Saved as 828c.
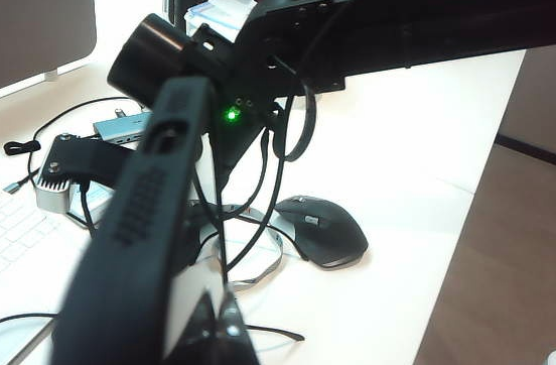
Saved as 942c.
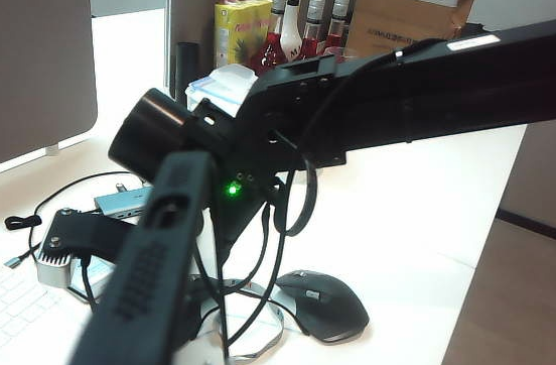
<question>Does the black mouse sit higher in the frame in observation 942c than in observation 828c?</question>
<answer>no</answer>
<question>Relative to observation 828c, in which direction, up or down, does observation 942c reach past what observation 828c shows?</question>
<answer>up</answer>
